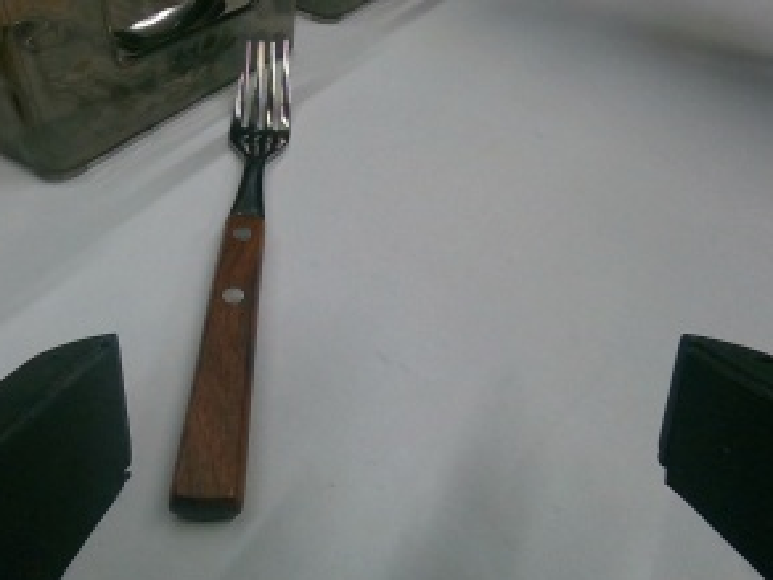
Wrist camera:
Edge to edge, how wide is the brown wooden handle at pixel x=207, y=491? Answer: 0.014 meters.
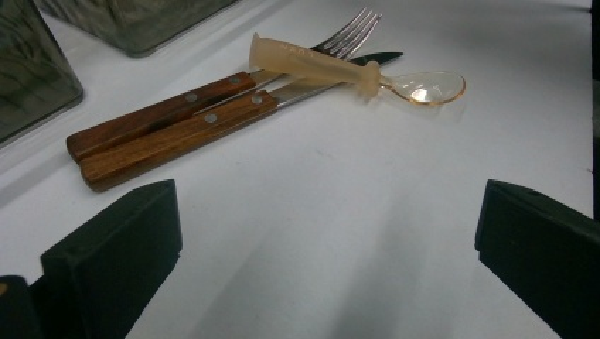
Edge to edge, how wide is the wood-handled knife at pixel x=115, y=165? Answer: 0.016 meters.
